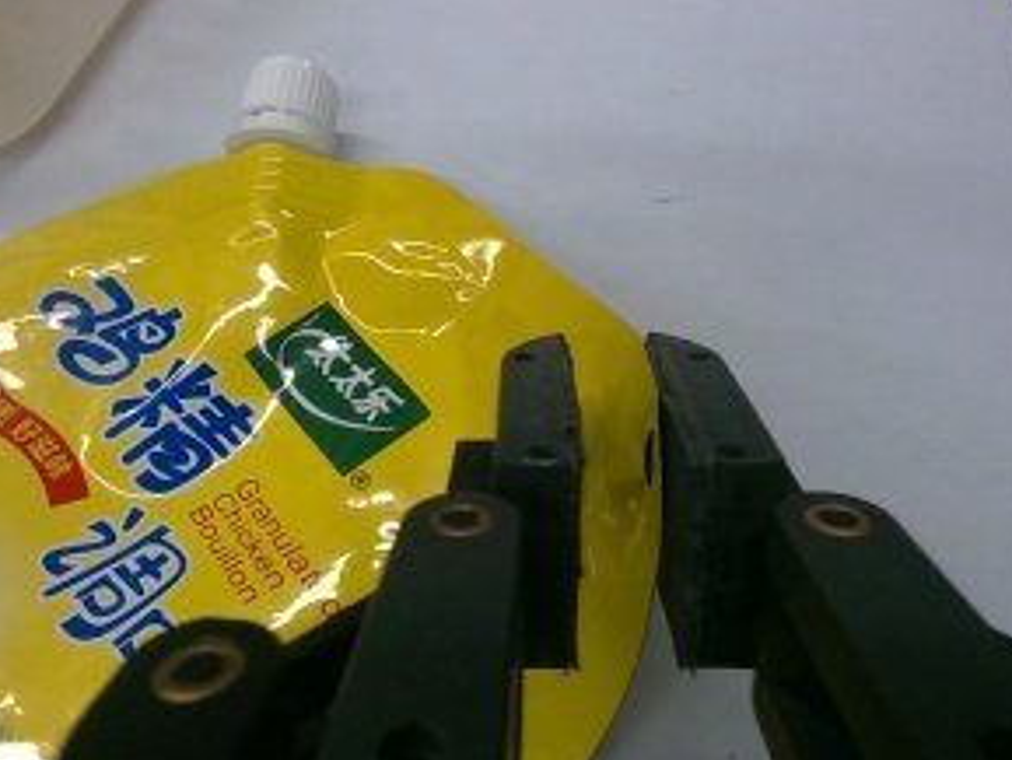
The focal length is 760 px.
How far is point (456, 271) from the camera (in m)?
0.14
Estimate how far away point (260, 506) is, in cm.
12.6
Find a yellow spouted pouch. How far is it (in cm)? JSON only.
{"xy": [131, 429], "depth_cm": 13.2}
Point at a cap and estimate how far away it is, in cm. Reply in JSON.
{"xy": [288, 113], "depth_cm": 15.5}
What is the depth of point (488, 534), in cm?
6.7
